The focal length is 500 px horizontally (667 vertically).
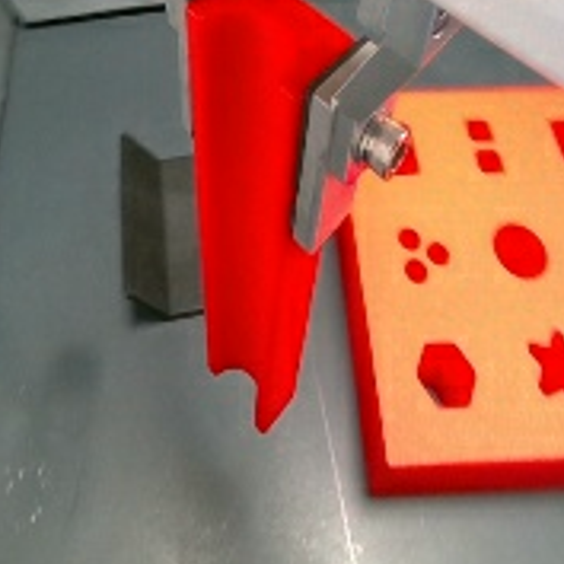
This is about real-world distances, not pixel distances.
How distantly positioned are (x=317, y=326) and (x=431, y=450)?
0.114m

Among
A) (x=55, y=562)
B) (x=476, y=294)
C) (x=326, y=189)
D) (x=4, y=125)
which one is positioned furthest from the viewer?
(x=4, y=125)

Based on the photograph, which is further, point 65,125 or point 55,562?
point 65,125

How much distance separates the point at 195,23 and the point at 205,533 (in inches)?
9.96

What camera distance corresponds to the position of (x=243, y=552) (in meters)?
0.313

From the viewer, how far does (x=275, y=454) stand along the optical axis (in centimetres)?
34.0

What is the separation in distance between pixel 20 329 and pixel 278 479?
0.210 metres

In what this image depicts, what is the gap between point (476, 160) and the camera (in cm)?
39.1

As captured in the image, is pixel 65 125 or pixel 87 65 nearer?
pixel 65 125

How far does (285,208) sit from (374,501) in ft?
0.739

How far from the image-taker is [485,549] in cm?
32.5

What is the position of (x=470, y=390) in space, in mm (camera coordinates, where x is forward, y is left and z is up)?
(313, -112, -49)

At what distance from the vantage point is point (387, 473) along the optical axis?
0.300m

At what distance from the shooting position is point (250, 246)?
18.7 cm

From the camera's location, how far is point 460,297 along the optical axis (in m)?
0.339

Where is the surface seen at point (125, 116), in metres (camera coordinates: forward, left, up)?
(0.459, 0.148, 0.118)

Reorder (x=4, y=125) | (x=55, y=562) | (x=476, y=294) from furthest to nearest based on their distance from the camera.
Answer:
1. (x=4, y=125)
2. (x=476, y=294)
3. (x=55, y=562)

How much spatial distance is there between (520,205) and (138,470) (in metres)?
0.303

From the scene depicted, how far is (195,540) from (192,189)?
0.210 metres

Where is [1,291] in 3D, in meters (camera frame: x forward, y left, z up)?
(0.373, 0.222, -0.006)

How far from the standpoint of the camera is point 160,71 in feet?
1.596

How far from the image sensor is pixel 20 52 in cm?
49.0

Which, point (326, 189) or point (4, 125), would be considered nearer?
point (326, 189)
